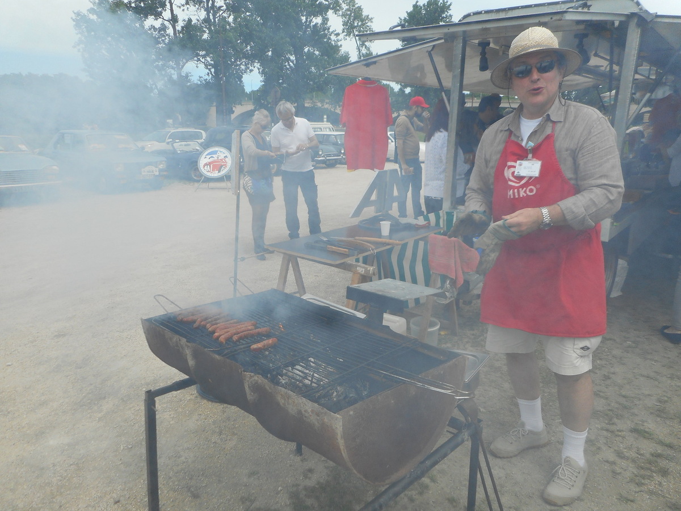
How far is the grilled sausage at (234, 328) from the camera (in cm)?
216.4
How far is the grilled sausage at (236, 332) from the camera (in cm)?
209.4
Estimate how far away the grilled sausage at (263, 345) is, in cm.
199.9
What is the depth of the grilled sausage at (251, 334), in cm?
213.9
